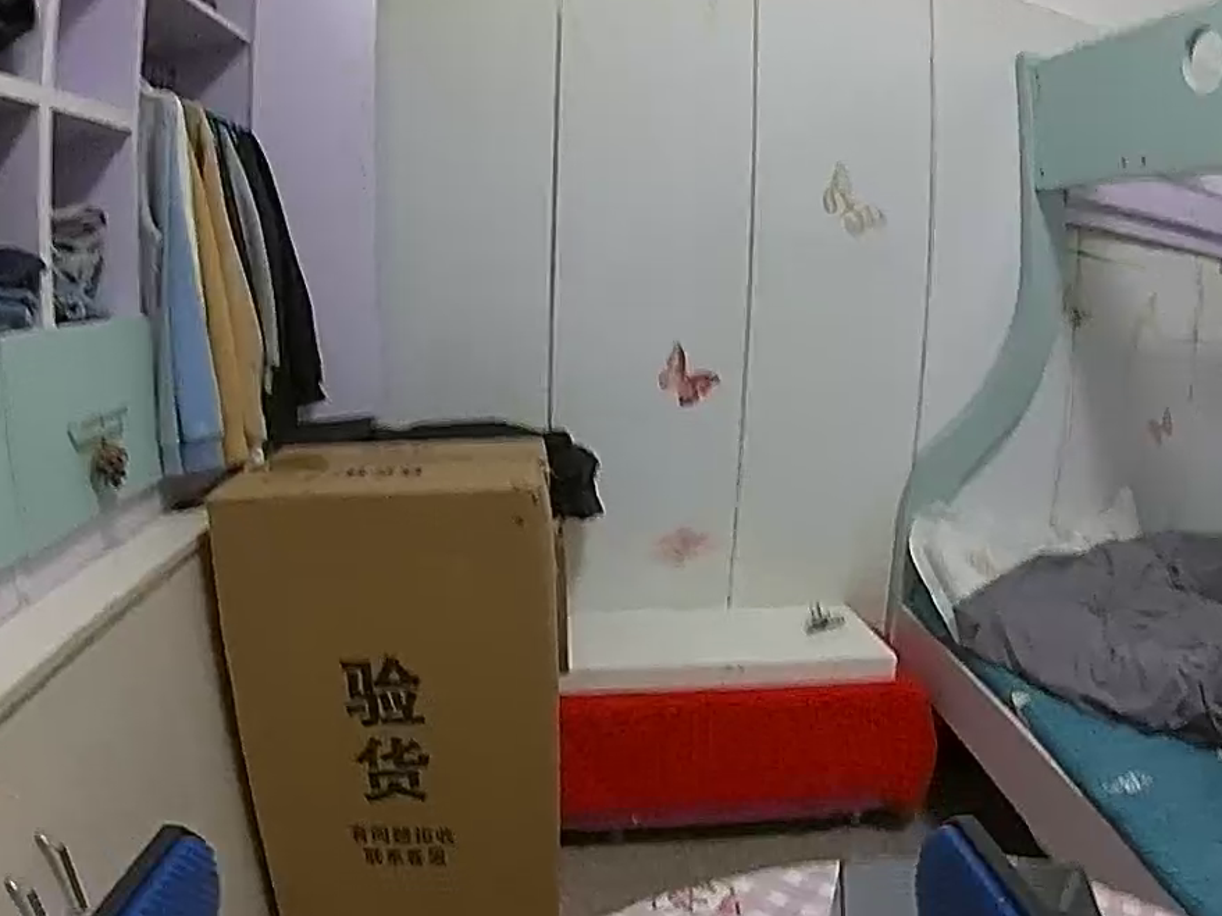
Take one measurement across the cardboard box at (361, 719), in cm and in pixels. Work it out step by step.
Physical span ≈ 44.3 cm
Endpoints: (238, 725), (556, 710)
Span in pixels = √((556 - 238)² + (725 - 710)²) = 318 px
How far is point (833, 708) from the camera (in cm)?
155.0
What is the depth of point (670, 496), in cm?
178.1
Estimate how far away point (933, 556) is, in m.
1.69
